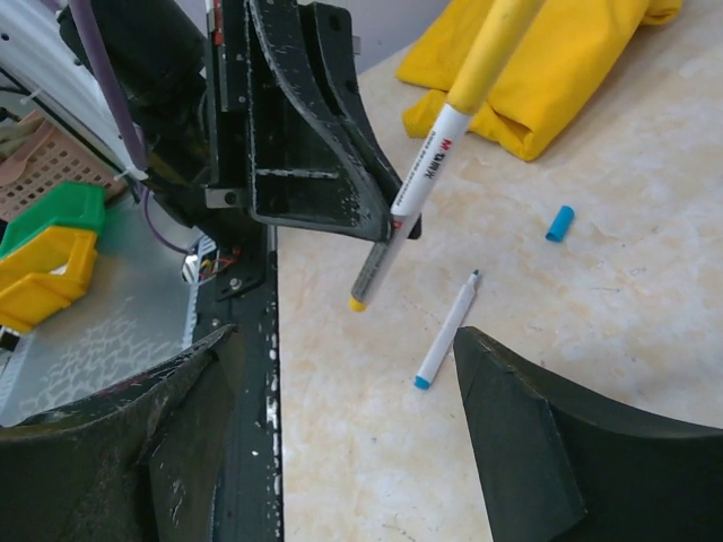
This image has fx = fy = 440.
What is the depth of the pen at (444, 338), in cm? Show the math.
Physical size: about 10.9 cm
Edge pixels: (419, 388), (478, 274)
Size in the image = sqrt((478 - 419)^2 + (388 - 274)^2) = 128 px
Depth = focal length * physical size / size in the image = 440 * 10.9 / 128 = 37.5 cm
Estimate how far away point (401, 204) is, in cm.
15.9
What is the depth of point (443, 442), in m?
0.315
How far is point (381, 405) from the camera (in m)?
0.355
